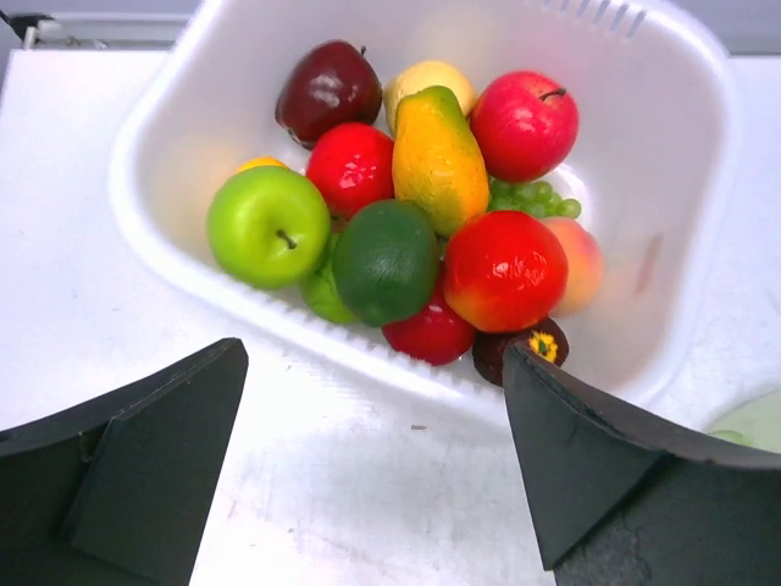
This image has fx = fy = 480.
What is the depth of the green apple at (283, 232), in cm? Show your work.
Physical span ≈ 7.5 cm
Edges: (213, 198), (322, 252)
Apparent span = √((322 - 213)² + (252 - 198)²) = 122 px
Distance = focal length × physical span / apparent span = 480 × 7.5 / 122 = 29.5 cm
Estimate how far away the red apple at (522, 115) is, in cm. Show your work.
Physical span ≈ 8.0 cm
Edges: (506, 73), (546, 174)
Apparent span = √((546 - 506)² + (174 - 73)²) = 109 px
Distance = focal length × physical span / apparent span = 480 × 8.0 / 109 = 35.2 cm
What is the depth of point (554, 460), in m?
0.102
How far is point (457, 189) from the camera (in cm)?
31.7
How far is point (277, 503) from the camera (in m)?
0.367
